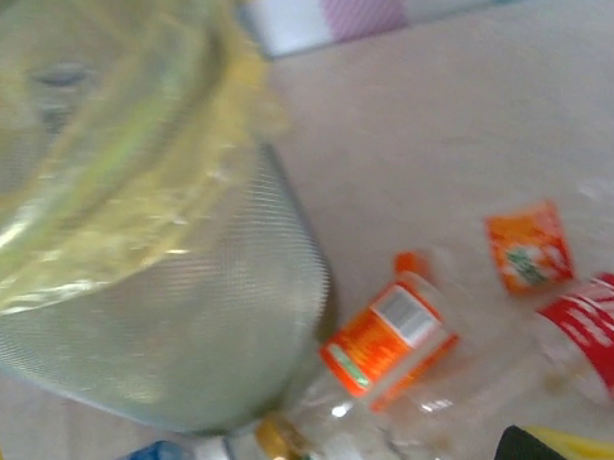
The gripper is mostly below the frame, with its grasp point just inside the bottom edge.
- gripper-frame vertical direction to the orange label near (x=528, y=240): Down.
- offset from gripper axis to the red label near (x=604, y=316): Right 195mm / down 69mm.
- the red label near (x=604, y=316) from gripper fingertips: 263mm.
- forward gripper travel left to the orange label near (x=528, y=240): 223mm.
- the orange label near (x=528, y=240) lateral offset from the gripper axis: Right 181mm.
